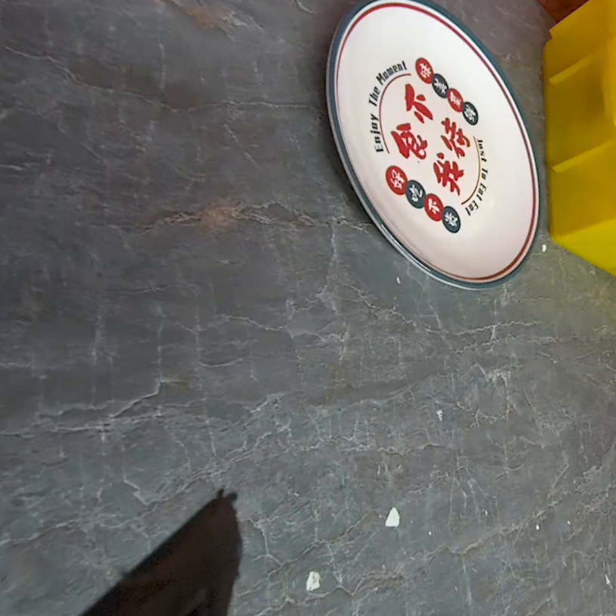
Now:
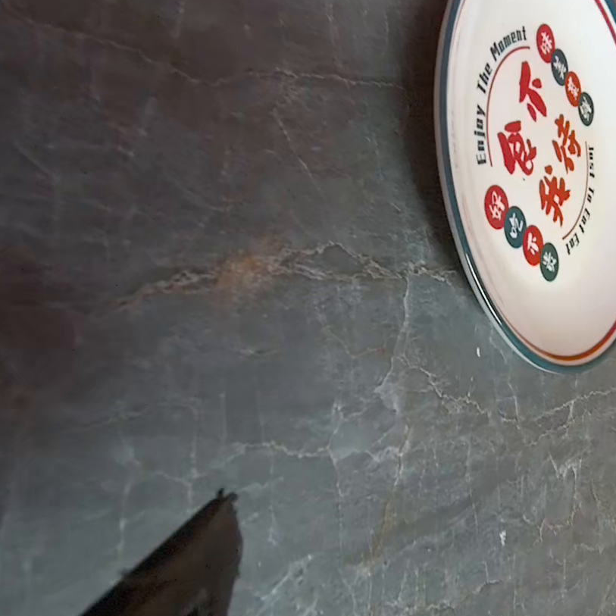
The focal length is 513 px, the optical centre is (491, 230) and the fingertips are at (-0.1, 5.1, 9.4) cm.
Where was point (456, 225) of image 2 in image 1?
[358, 189]
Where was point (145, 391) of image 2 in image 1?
[164, 277]
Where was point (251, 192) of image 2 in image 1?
[216, 170]
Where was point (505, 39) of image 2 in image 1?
[388, 70]
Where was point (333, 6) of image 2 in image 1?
[256, 62]
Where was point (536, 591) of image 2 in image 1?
[478, 462]
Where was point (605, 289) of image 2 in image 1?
[504, 237]
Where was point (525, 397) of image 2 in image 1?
[446, 316]
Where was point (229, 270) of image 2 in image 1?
[207, 214]
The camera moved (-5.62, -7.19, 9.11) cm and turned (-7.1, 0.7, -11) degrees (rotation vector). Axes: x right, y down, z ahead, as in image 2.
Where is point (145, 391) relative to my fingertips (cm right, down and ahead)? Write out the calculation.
Match in image 1: (164, 277)
Lens distortion: small
Corrected for the turn = (164, 277) rotated by (7.1, -0.7, 11) degrees = (157, 149)
Shift in y = 149 - 391 = -242 px
Pixels from centre = 149 - 230 = -81 px
Depth = (focal length · move down - pixels from centre · move ahead) / shift = (513 · (-7.19) - (-81) · 9.11) / (-242) = (-3688.47 - (-737.91)) / (-242) = -2950.56 / (-242) = 12.2 cm
Right of the camera ≈ -8.3 cm
Down from the camera ≈ 3.6 cm
Offset = (right, down, depth) - fingertips = (-8.3, 3.6, 12.2) - (-0.1, 5.1, 9.4) = (-8.2, -1.5, 2.8) cm
Between the fingers? no
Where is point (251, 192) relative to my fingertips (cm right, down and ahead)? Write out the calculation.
Match in image 1: (216, 170)
Lens distortion: small
Corrected for the turn = (216, 170) rotated by (7.1, -0.7, 11) degrees = (223, 50)
Shift in y = 50 - 192 = -142 px
Pixels from centre = 50 - 230 = -180 px
Depth = (focal length · move down - pixels from centre · move ahead) / shift = (513 · (-7.19) - (-180) · 9.11) / (-142) = (-3688.47 - (-1639.8)) / (-142) = -2048.67 / (-142) = 14.4 cm
Right of the camera = (x - centre x) · depth / focal length = (251 - 491) · 14.4 / 513 = -6.7 cm
Down from the camera = (y - centre y) · depth / focal length = (192 - 230) · 14.4 / 513 = -1.1 cm
Offset = (right, down, depth) - fingertips = (-6.7, -1.1, 14.4) - (-0.1, 5.1, 9.4) = (-6.6, -6.2, 5.0) cm
Between the fingers? no
